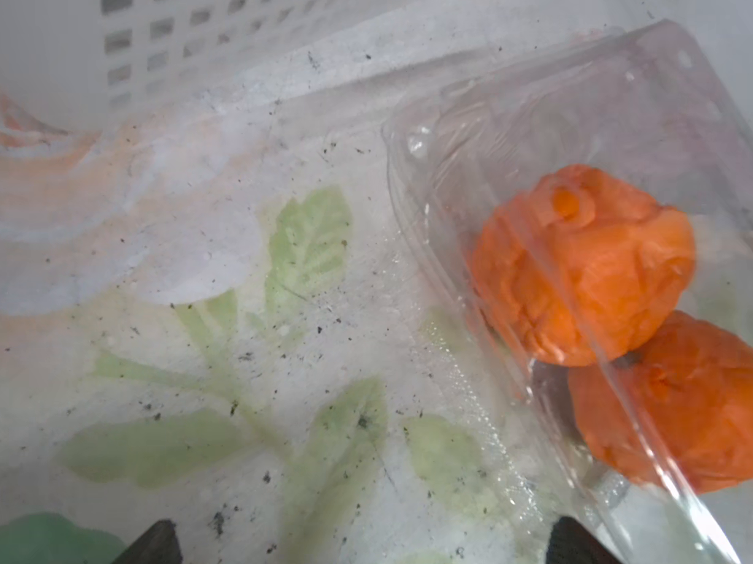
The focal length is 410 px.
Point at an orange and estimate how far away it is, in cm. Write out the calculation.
Location: (585, 238)
Opposite edges: (532, 356), (624, 182)
Span in pixels = sqrt((624 - 532)^2 + (356 - 182)^2) = 197 px
Real span ≈ 6.6 cm
Distance = focal length * real span / span in pixels = 410 * 6.6 / 197 = 13.7 cm
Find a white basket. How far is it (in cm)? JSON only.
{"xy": [93, 36], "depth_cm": 8.8}
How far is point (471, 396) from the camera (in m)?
0.155
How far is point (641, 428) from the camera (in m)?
0.141
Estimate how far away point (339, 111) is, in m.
0.161
